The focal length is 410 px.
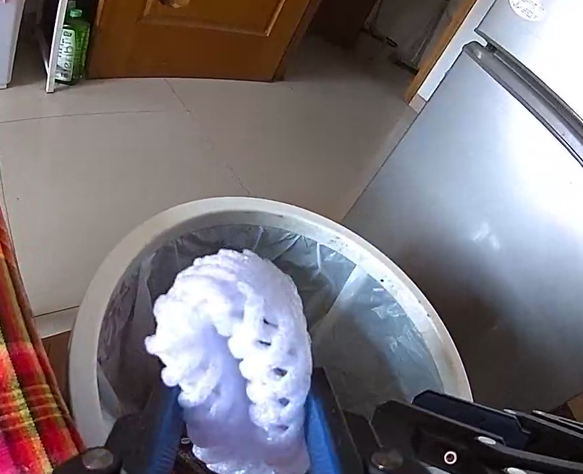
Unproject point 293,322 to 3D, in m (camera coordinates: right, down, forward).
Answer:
(0.001, 0.024, 0.116)

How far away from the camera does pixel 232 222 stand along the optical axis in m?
0.26

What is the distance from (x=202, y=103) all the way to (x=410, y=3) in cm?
248.8

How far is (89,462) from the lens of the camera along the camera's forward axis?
2.64 inches

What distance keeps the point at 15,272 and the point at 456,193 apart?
0.57 m

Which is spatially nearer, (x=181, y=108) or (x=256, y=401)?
(x=256, y=401)

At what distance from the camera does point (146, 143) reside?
1.04 m

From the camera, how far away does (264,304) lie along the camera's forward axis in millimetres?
113

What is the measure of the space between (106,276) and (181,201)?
79.4 cm

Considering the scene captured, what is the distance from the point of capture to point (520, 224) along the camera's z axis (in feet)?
1.66

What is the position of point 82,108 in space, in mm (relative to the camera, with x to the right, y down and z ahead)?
(-575, -376, 1020)

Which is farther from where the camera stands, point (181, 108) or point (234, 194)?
point (181, 108)

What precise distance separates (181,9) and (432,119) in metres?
0.94

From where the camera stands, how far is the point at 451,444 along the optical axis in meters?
0.12

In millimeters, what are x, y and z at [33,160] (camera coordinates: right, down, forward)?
(-593, -193, 818)

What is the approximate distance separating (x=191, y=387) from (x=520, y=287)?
53.7 centimetres

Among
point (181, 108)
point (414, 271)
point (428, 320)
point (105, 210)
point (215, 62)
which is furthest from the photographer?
point (215, 62)

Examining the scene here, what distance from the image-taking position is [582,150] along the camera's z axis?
16.68 inches

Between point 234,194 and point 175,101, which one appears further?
point 175,101

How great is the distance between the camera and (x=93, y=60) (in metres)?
1.08

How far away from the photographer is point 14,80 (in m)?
0.97

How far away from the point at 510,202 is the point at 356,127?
4.348 ft

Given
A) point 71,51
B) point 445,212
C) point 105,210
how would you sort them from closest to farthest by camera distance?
point 445,212, point 105,210, point 71,51
